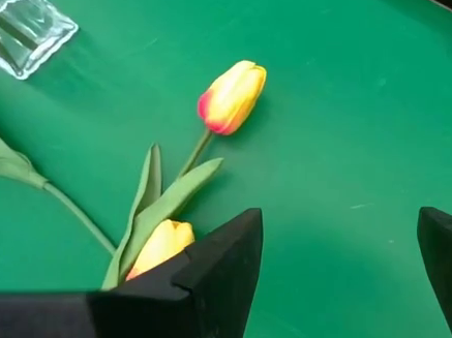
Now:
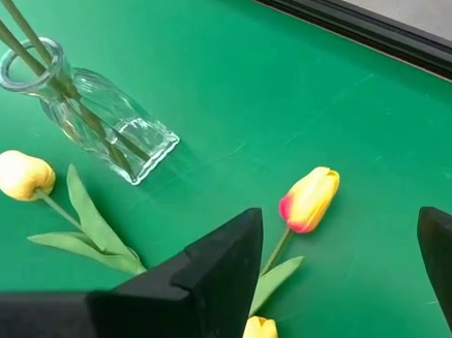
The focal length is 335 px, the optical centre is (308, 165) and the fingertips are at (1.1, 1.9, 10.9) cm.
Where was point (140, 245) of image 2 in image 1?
[31, 148]
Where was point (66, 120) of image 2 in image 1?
out of view
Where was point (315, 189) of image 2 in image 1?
[238, 84]
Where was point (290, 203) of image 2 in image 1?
[208, 100]
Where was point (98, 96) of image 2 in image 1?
out of view
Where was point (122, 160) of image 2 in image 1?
out of view
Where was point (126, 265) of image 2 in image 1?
[13, 169]
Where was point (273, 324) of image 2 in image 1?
[189, 227]
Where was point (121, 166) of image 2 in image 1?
out of view
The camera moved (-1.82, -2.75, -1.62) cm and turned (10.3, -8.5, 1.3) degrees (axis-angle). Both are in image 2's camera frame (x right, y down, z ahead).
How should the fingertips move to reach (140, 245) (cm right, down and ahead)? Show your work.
Same point in image 1: (31, 148)
Lens distortion: small
Without the rotation = (31, 148) rotated by (-10.3, 8.5, -1.3) degrees = (105, 212)
Disparity in x = 105 − 140 = -35 px
Pixels from centre = 105 − 308 = -203 px
Depth = (focal length × move right − pixels from centre × move ahead) ÷ disparity = (335 × (-1.82) − (-203) × (-1.62)) ÷ (-35) = (-609.7 − 328.86) ÷ (-35) = -938.56 ÷ (-35) = 26.8 cm
Right of the camera = (x − centre x) × depth ÷ focal length = (140 − 308) × 26.8 ÷ 335 = -13.4 cm
Down from the camera = (y − centre y) × depth ÷ focal length = (245 − 165) × 26.8 ÷ 335 = 6.4 cm
From the fingertips = (right, down, depth) − fingertips = (-13.4, 6.4, 26.8) − (1.1, 1.9, 10.9) = (-14.5, 4.5, 15.9) cm
Would closing now pinch that exact spot? no
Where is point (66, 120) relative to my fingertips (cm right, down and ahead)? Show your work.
Same point in image 1: out of view, so can't triangulate
Depth ≈ 21.2 cm
Right of the camera ≈ -15.5 cm
Down from the camera ≈ -2.9 cm
From the fingertips = (right, down, depth) − fingertips = (-15.5, -2.9, 21.2) − (1.1, 1.9, 10.9) = (-16.6, -4.8, 10.3) cm
Would closing now pinch that exact spot? no
